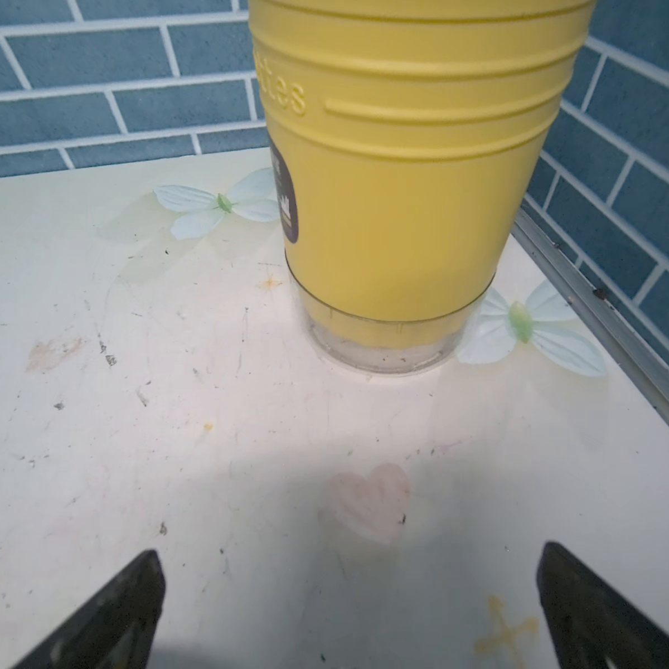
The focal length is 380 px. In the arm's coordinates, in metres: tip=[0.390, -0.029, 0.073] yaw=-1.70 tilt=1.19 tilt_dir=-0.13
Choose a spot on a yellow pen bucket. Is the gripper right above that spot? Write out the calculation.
Yellow pen bucket: pixel (402, 173)
Where the gripper would land: (343, 607)
Gap right in the picture ≈ 0.019 m
Gap up in the picture ≈ 0.091 m
Picture right, in the arm's axes = (cos(yaw), sin(yaw)) = (cos(-1.70), sin(-1.70)) = (-0.129, -0.992)
Picture up, in the arm's axes = (-sin(yaw), cos(yaw)) = (0.992, -0.129)
Move = gap right * picture right + gap up * picture up = 0.019 * (-0.129, -0.992) + 0.091 * (0.992, -0.129) = (0.088, -0.031) m
New position = tip + move = (0.390, -0.029) + (0.088, -0.031) = (0.478, -0.060) m
Length of the move = sqrt(0.088^2 + (-0.031)^2) = 0.093 m
Lined up (within 0.02 m)? 0.093 >= 0.02, so no
